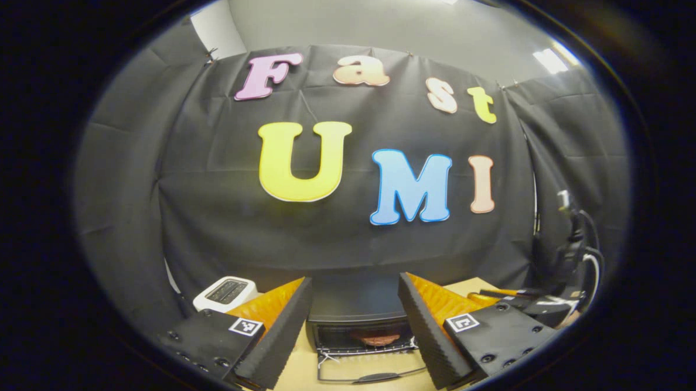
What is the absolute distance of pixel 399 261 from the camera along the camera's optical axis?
0.680m

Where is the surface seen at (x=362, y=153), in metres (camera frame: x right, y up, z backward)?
(0.054, 0.173, -0.664)

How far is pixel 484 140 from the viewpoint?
0.745 meters

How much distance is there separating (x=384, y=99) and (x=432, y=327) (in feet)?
2.675

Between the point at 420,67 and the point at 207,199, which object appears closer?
the point at 207,199

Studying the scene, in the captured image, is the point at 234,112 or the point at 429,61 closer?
the point at 234,112

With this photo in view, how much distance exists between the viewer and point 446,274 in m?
0.715

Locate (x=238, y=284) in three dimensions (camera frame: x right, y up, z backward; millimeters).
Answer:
(-337, -312, -444)

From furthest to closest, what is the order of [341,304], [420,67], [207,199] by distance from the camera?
[420,67]
[207,199]
[341,304]

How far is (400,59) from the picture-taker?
0.680m

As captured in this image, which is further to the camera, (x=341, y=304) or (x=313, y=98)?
(x=313, y=98)

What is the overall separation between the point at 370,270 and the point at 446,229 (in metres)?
0.375

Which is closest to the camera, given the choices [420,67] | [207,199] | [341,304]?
[341,304]

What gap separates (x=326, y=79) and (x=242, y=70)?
0.435 m

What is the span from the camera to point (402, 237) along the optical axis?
681mm

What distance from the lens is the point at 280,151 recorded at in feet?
2.011

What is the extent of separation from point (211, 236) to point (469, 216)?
3.635 feet

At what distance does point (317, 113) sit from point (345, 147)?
0.189m

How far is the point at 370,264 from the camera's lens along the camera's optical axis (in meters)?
0.665

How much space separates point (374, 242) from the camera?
667mm

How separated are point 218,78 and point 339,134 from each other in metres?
0.734

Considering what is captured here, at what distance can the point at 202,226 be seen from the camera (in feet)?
1.858

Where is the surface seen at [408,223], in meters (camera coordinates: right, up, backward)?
(0.232, -0.121, -0.684)
